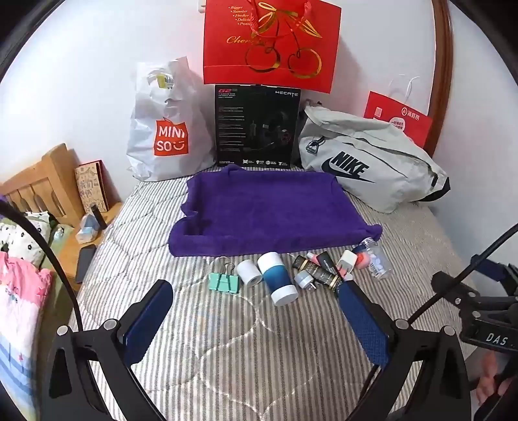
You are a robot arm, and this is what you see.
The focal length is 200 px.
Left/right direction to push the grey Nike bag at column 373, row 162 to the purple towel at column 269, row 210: left.
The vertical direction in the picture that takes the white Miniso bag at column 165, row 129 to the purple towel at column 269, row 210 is down.
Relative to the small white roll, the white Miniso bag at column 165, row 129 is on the left in the image.
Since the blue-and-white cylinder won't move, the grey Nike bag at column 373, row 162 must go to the left in the image to meet it.
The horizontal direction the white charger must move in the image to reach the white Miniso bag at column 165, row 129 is left.
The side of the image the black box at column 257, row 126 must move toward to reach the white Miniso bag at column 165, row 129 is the left.
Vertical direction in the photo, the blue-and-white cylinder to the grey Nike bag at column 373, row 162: up.
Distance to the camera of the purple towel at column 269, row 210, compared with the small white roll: farther.
